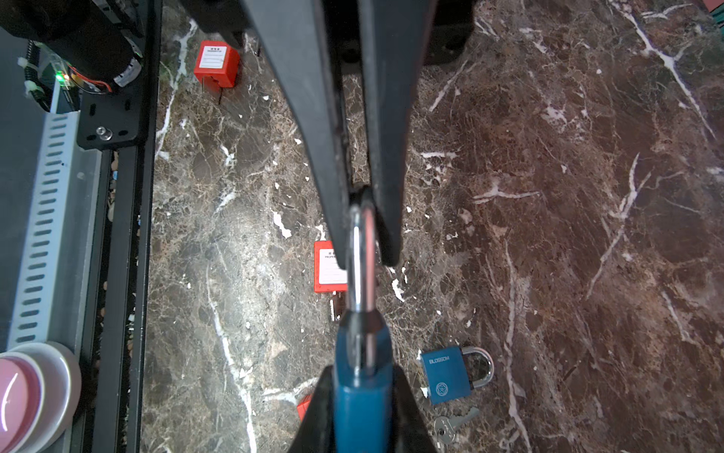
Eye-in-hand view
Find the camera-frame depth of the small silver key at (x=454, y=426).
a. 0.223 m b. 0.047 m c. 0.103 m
a.

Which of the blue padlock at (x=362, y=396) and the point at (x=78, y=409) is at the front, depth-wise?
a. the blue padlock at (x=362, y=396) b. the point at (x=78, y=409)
a.

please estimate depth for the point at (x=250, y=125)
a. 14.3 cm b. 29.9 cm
b.

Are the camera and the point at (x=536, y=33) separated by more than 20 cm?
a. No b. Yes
b.

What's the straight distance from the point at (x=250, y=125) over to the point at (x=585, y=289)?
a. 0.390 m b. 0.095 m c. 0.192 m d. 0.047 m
a.

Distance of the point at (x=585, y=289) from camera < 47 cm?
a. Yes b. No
a.

